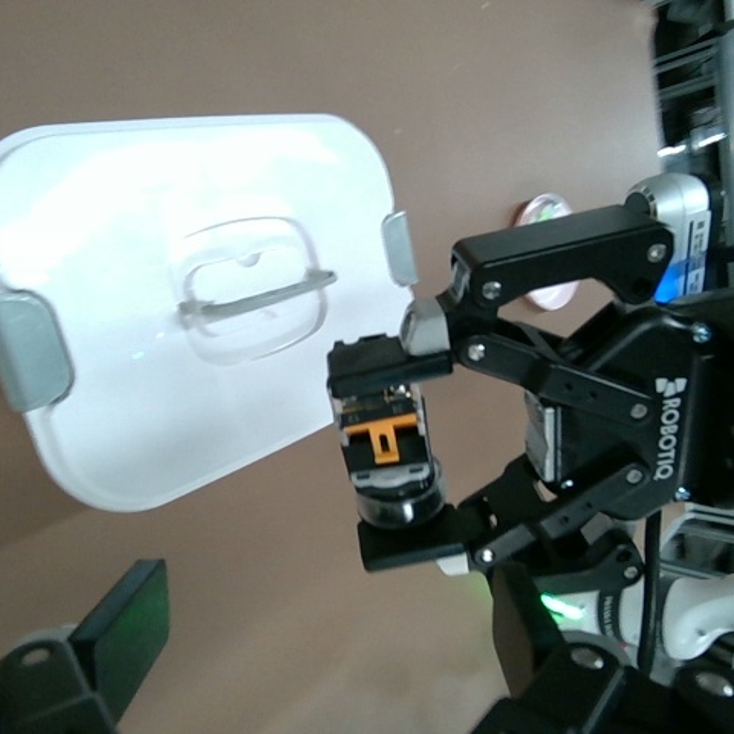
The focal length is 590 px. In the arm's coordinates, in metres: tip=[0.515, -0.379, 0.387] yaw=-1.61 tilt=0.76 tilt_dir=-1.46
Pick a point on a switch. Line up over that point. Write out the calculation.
Switch: at (386, 444)
Going straight down, the gripper lands at: (60, 488)
Error right in the image: about 0.040 m
Error up in the image: about 0.039 m
Image right, in the arm's axes = (cos(yaw), sin(yaw)) = (cos(-1.61), sin(-1.61)) = (-0.039, -0.999)
Image up, in the arm's axes = (-sin(yaw), cos(yaw)) = (0.999, -0.039)
Move = error right * image right + error up * image up = 0.040 * (-0.039, -0.999) + 0.039 * (0.999, -0.039) = (0.037, -0.041) m
Target = tip + move = (0.515, -0.379) + (0.037, -0.041) = (0.552, -0.420) m
Length of the move = sqrt(0.037^2 + (-0.041)^2) = 0.055 m
Lined up already (within 0.02 m)? 0.055 >= 0.02, so no
